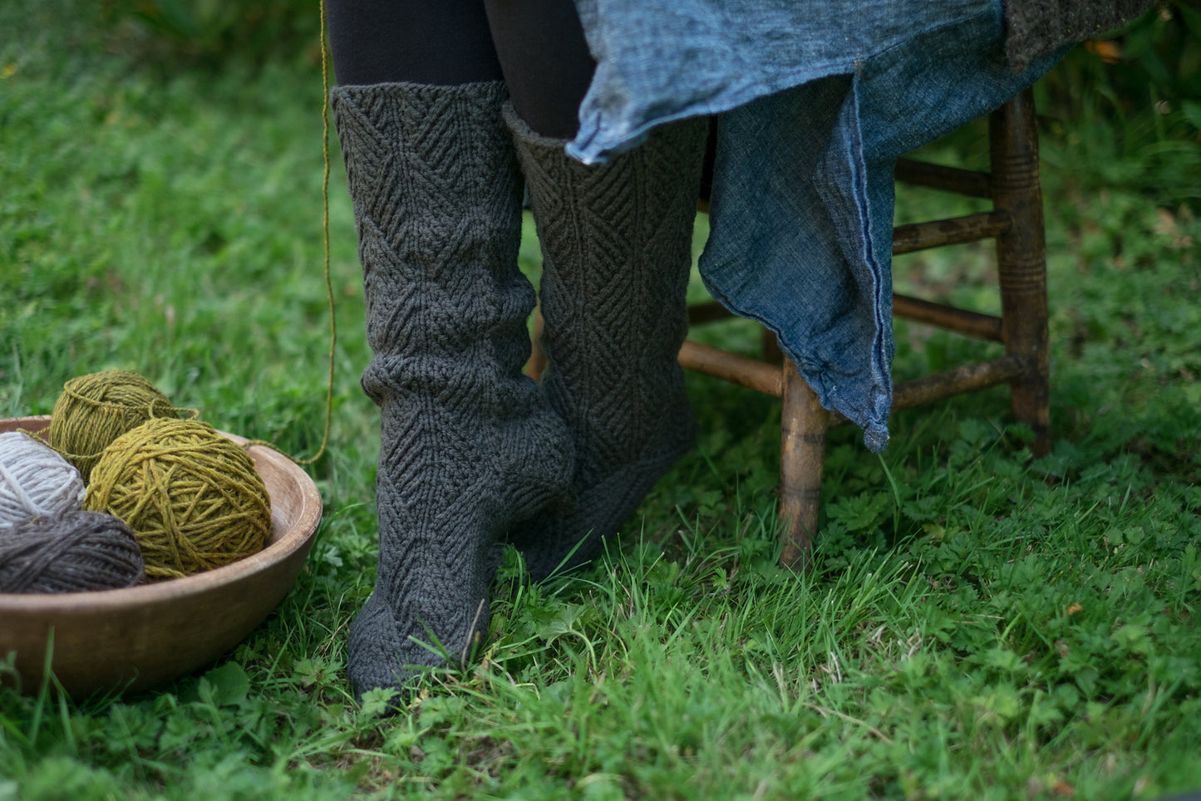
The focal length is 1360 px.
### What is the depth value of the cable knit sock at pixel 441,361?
35.7 in or so.

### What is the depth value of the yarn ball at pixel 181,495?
34.4 in or so.

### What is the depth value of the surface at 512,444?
37.1 in or so.

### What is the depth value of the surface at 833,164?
34.1 in or so.

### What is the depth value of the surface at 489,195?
35.5 in or so.

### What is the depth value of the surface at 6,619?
30.8 in or so.

